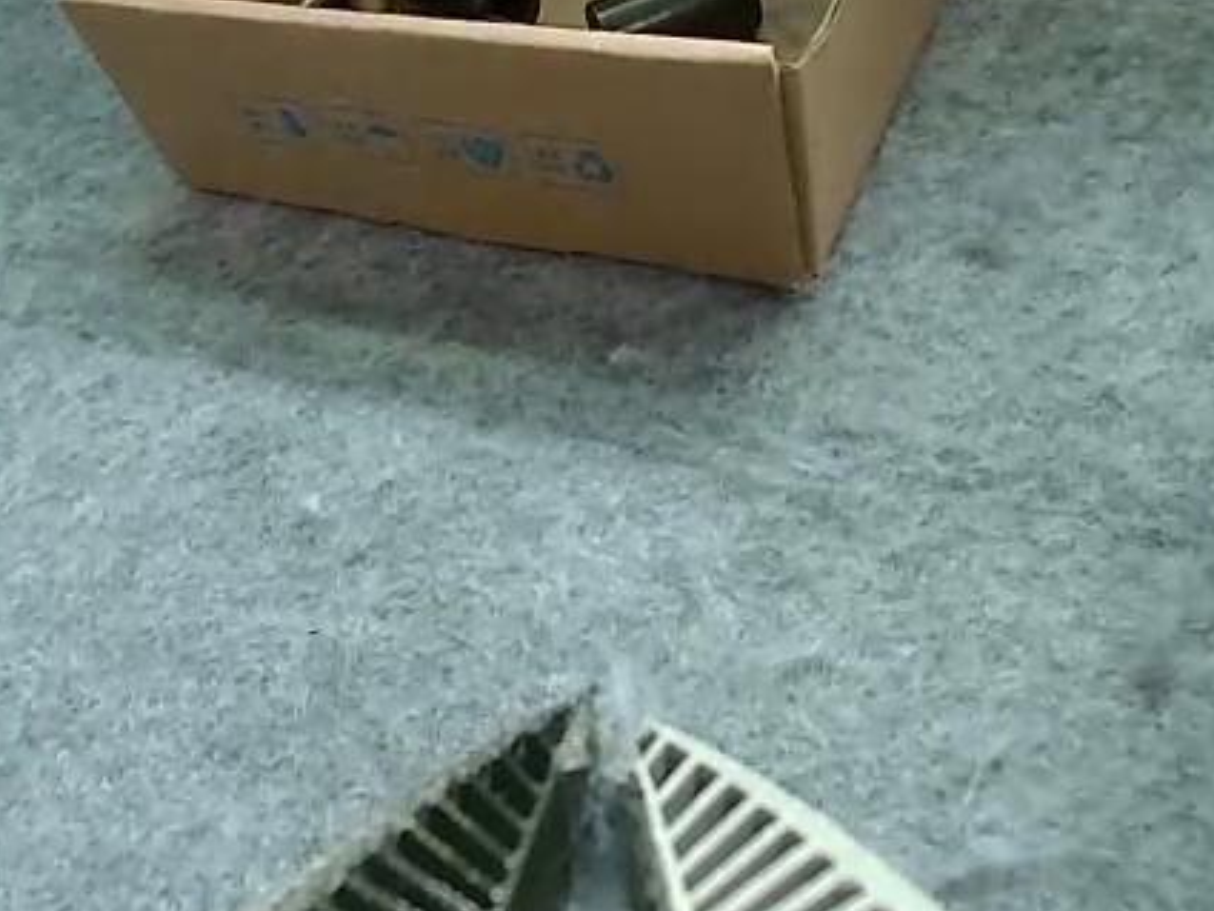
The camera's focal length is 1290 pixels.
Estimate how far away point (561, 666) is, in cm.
20.6
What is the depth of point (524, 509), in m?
0.224
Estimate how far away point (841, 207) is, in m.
0.236
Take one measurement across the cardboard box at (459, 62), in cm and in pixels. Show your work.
True span ≈ 16.0 cm
Edges: (101, 62), (909, 62)
Apparent span = 909 - 101 = 808 px
